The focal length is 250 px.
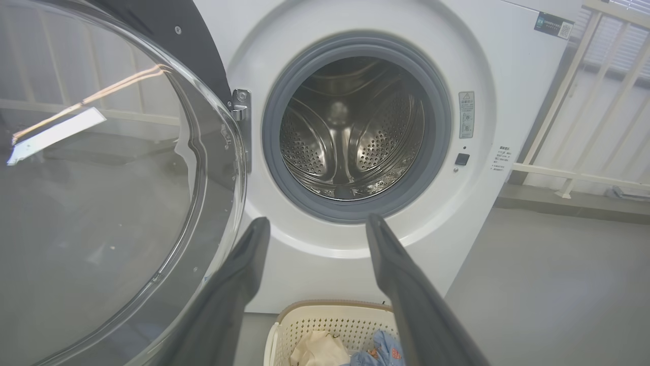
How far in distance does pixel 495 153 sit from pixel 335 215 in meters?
0.306

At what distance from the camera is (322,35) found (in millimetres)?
350

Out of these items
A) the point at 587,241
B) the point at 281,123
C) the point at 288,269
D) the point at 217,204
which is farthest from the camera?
the point at 587,241

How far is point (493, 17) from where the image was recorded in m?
0.336

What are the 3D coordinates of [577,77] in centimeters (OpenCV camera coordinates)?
(117.9, -47.1, 110.3)

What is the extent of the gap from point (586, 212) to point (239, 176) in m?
1.779

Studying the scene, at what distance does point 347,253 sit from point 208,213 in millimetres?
312

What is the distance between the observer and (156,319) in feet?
0.898

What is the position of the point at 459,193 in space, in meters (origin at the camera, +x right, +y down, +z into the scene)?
(0.262, 0.029, 0.479)

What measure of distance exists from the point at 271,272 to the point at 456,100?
1.544 feet

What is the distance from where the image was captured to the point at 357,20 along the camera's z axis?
0.343 meters

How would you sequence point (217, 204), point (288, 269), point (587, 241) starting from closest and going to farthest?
point (217, 204)
point (288, 269)
point (587, 241)

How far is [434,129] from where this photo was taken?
424mm

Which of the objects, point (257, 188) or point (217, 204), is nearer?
point (217, 204)

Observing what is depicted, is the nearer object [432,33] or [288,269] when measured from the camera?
[432,33]

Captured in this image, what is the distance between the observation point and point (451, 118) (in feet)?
1.369

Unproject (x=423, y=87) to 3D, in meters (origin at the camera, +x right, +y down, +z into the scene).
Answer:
(0.156, -0.141, 0.389)

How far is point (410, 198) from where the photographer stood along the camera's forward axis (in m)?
0.484

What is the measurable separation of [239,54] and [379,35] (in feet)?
0.650

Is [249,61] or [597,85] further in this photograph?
[597,85]

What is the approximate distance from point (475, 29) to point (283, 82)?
0.281 metres

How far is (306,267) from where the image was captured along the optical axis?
52.8cm

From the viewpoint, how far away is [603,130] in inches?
47.55
